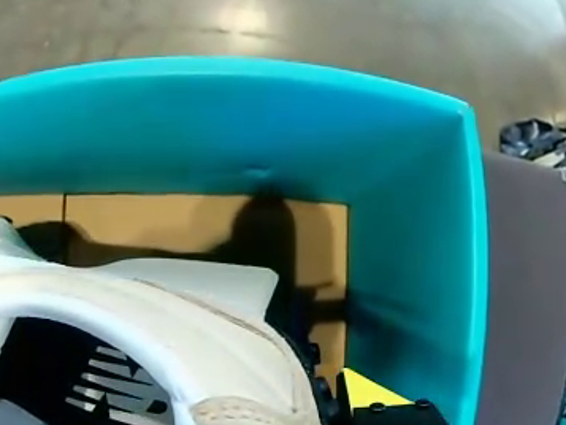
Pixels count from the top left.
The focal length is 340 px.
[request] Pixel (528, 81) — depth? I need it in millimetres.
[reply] around 1344 mm
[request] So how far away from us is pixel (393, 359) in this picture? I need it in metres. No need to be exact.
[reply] around 0.16 m
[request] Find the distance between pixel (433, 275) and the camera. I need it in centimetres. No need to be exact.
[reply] around 13 cm
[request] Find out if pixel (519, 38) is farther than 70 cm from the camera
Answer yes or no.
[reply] yes
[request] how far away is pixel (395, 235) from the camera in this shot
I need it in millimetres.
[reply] around 166 mm
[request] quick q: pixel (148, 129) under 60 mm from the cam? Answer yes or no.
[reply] no
